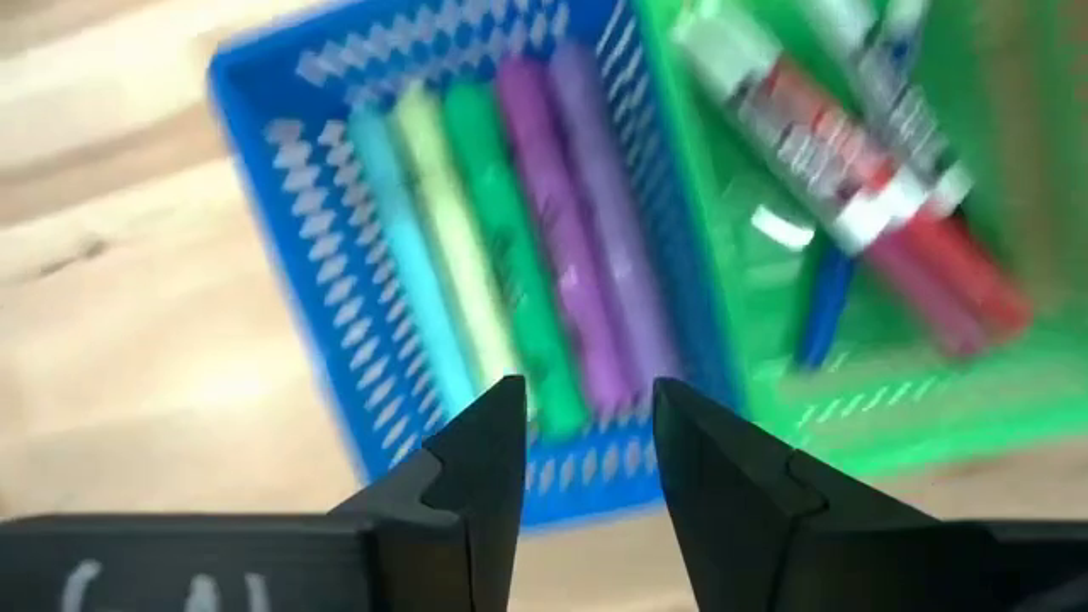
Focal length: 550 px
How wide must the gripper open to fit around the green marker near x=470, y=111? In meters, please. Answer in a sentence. The width of the green marker near x=470, y=111 is 0.016 metres.
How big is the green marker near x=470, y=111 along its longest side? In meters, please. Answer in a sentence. End to end, the green marker near x=470, y=111 spans about 0.121 metres.
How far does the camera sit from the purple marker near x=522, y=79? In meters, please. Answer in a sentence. The camera is separated from the purple marker near x=522, y=79 by 0.173 metres.
